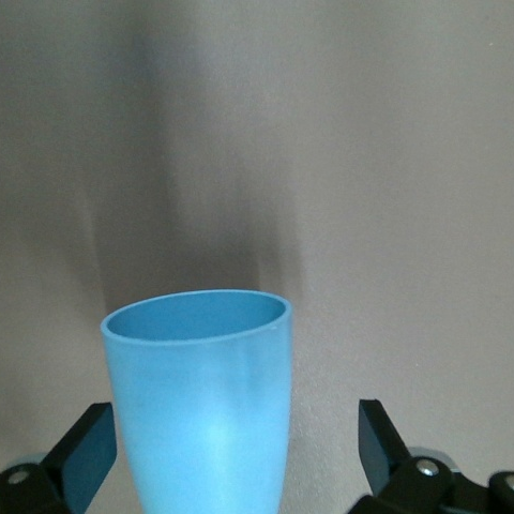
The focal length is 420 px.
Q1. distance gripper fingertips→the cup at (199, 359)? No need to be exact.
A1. approximately 4 cm

